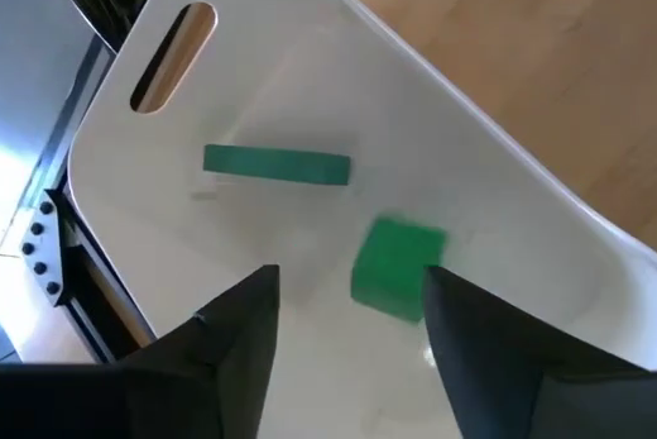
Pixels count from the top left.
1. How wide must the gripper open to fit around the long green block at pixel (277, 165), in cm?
1.6 centimeters.
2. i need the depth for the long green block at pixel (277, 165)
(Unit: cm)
19.8 centimeters.
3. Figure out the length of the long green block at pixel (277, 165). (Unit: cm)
7.5 centimeters.
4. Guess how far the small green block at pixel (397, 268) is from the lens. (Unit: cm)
18.9 centimeters.
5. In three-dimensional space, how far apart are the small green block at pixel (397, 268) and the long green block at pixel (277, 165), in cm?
7.5 centimeters.
